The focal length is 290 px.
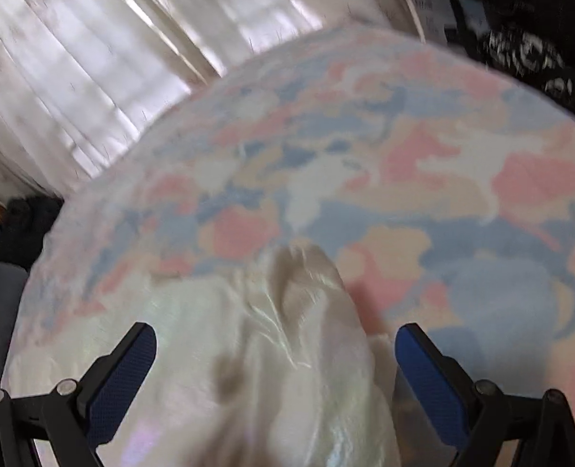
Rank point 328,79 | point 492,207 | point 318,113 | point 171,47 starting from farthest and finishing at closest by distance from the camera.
point 171,47
point 328,79
point 318,113
point 492,207

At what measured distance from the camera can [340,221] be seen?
292 millimetres

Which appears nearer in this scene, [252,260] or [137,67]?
[252,260]

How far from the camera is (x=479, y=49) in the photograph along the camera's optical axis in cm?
55.2

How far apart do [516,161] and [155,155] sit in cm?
78.5

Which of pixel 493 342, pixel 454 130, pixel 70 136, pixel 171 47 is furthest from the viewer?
pixel 70 136

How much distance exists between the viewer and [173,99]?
43.37 inches

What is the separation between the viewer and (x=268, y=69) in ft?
2.341

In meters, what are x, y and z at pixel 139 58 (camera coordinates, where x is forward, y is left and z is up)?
(0.918, 0.587, 0.712)

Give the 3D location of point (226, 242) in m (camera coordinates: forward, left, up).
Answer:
(0.363, 0.077, -0.011)

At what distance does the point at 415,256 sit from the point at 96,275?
571 millimetres

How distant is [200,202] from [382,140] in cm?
29.1

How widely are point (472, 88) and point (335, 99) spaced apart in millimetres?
218

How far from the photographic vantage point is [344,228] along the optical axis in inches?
11.19

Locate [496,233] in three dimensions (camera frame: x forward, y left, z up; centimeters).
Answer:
(19.2, -16.8, 0.1)

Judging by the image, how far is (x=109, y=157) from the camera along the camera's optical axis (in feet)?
3.969

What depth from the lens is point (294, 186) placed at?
1.180ft

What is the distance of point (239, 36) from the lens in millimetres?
955

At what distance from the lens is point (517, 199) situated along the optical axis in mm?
195

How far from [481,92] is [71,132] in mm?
1533

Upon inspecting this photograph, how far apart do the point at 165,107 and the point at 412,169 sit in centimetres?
117.1

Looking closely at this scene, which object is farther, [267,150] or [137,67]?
[137,67]

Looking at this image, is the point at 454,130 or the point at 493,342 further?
the point at 454,130
